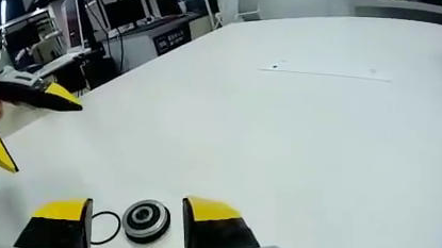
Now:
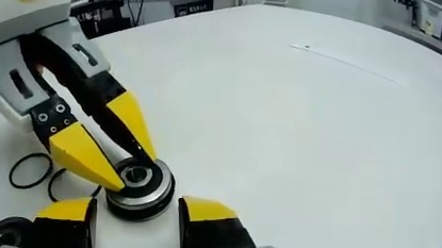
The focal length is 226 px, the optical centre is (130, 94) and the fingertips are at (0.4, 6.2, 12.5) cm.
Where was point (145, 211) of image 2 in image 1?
[151, 237]
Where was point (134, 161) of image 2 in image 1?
[139, 205]
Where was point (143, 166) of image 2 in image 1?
[146, 207]
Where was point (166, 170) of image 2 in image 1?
[163, 208]
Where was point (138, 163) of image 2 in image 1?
[142, 205]
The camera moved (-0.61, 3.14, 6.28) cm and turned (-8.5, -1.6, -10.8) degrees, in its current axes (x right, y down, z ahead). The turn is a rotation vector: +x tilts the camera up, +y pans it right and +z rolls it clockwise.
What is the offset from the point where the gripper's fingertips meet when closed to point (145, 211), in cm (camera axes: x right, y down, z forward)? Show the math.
Match in image 1: (151, 237)
Lens distortion: too large to triangulate
Depth ≈ 11.9 cm
Right of the camera ≈ 0.9 cm
Down from the camera ≈ 6.8 cm
From the fingertips = (right, down, depth) − fingertips = (0.9, 6.8, 11.9) − (0.4, 6.2, 12.5) = (0.5, 0.6, -0.6) cm
Would the fingertips close on that exact spot? yes
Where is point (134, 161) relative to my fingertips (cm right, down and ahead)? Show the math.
Match in image 1: (139, 205)
Lens distortion: too large to triangulate
Depth ≈ 14.5 cm
Right of the camera = (x − centre x) × depth / focal length = (134 − 130) × 14.5 / 226 = 0.3 cm
Down from the camera = (y − centre y) × depth / focal length = (161 − 94) × 14.5 / 226 = 4.3 cm
From the fingertips = (right, down, depth) − fingertips = (0.3, 4.3, 14.5) − (0.4, 6.2, 12.5) = (-0.1, -1.9, 2.0) cm
Would the fingertips close on that exact spot? no
